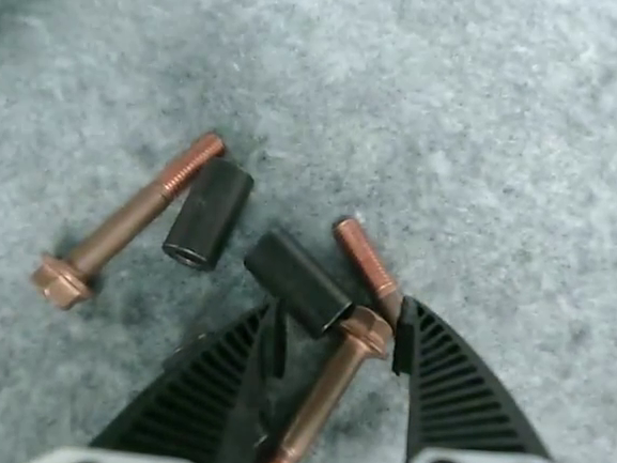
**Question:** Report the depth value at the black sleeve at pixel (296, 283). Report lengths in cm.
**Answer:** About 14 cm from the camera.

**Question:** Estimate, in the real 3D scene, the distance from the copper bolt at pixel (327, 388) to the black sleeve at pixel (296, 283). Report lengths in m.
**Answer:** They're about 0.03 m apart.

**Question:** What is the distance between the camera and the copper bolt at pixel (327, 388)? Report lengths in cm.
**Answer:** Roughly 14 cm from the viewpoint.

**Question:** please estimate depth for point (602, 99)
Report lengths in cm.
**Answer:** It's roughly 19 cm from the lens.

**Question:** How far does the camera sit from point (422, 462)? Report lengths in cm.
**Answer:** The camera is 7 cm from point (422, 462).

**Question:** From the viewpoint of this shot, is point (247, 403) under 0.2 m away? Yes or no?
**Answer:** yes

